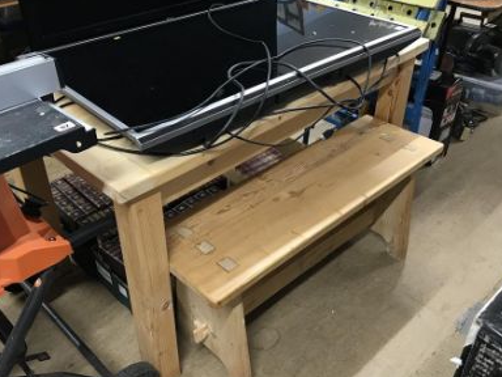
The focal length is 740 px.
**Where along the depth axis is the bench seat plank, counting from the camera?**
Approx. 6.9 feet.

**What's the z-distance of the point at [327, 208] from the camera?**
Approx. 6.8 feet.

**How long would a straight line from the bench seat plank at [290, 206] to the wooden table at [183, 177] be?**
Approx. 1.2 feet.

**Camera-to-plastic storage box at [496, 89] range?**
Approx. 11.3 feet.

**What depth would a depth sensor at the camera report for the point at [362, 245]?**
Approx. 8.8 feet.

